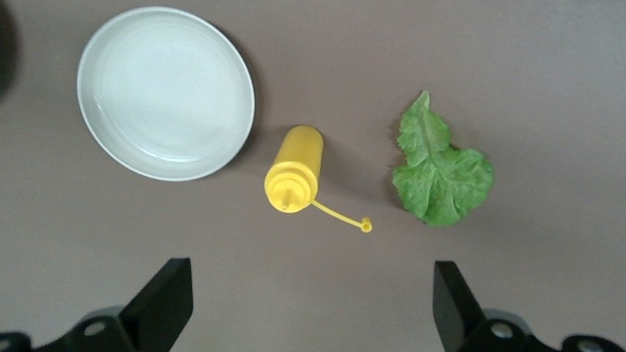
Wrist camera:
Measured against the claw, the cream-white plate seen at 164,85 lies left.
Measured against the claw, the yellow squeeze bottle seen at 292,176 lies left.
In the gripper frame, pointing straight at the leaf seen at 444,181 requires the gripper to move down.
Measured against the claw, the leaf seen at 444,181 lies right.
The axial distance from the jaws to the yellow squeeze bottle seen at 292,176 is 19.3 centimeters.
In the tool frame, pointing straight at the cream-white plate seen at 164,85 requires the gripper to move up.
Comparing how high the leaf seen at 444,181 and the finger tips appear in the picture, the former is higher.
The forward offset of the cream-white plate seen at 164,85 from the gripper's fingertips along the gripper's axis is 32.8 centimeters.
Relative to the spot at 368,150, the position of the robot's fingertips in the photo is lower.
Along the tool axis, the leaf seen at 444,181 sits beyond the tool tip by 32.7 centimeters.
